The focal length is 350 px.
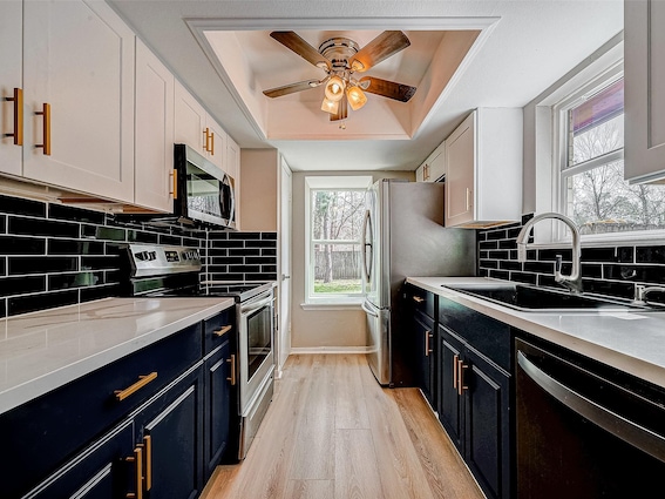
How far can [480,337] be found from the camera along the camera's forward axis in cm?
152

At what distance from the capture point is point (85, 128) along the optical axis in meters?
1.20

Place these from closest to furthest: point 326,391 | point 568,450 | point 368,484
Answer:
point 568,450
point 368,484
point 326,391

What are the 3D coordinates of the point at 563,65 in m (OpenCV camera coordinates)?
(1.17, -0.93, 1.76)

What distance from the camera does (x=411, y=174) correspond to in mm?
3949

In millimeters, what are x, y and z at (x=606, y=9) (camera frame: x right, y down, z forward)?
(1079, -940, 1359)

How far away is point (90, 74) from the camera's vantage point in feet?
4.03

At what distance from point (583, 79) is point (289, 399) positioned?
8.97ft

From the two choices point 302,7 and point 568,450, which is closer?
point 568,450

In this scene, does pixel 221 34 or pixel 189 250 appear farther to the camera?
pixel 189 250

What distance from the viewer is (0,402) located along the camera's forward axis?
59cm

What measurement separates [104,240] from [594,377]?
1979 millimetres

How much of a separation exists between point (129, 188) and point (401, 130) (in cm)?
210

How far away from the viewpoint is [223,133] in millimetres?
2679

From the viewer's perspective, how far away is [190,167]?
194 centimetres

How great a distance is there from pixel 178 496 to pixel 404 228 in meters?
2.23

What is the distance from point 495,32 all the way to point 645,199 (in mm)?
990

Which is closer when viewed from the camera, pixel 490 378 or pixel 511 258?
pixel 490 378

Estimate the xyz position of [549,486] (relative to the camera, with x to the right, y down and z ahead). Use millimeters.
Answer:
(632, 689, 1009)

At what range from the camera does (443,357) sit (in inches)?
80.1

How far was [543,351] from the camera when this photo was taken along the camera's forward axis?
1.05 m

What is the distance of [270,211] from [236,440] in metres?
1.86

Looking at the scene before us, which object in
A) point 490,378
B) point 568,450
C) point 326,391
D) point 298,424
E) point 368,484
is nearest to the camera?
point 568,450
